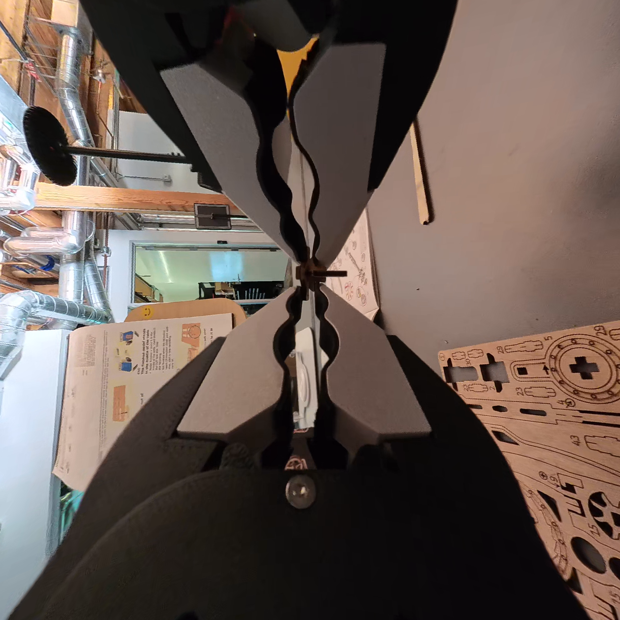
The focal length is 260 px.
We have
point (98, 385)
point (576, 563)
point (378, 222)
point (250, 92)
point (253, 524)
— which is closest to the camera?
point (253, 524)

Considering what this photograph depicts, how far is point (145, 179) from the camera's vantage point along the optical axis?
4646mm

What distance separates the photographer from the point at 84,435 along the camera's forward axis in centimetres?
45.5

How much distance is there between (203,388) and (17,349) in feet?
10.323

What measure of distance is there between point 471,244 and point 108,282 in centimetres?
455.3

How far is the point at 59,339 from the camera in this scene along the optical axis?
2306 mm

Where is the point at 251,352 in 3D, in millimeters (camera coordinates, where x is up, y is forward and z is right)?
(-14, 88, -20)

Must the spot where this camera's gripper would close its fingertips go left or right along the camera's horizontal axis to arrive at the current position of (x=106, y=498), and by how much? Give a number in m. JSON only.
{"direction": "left", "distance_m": 0.041}

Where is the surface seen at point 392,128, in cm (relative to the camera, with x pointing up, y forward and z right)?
(5.5, 7.9, 2.5)

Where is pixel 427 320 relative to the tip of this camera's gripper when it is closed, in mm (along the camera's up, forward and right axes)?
(-22, 29, 83)

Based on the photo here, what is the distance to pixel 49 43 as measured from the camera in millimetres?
3551

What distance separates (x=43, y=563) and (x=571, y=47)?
3.625m

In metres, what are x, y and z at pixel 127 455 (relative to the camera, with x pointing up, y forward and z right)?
(-0.034, 0.060, -0.042)

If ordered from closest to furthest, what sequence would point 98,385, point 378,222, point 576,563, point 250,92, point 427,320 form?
point 250,92, point 576,563, point 427,320, point 378,222, point 98,385

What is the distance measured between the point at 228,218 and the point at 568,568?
2.755 m

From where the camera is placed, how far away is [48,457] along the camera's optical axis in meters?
2.140

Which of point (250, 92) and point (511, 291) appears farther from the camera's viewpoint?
point (511, 291)

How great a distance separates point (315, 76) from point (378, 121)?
0.069ft

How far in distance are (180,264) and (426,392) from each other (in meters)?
5.032

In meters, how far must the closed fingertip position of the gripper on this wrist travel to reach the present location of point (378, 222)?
0.131

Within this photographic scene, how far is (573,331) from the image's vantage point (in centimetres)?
10.1

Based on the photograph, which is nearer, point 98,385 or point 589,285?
point 589,285

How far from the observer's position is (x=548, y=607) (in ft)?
0.131

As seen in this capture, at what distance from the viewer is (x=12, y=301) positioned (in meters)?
2.126

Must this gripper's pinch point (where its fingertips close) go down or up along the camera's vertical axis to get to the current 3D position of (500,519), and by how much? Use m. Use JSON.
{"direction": "down", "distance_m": 0.054}

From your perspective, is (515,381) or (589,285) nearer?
(589,285)

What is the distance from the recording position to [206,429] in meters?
0.065
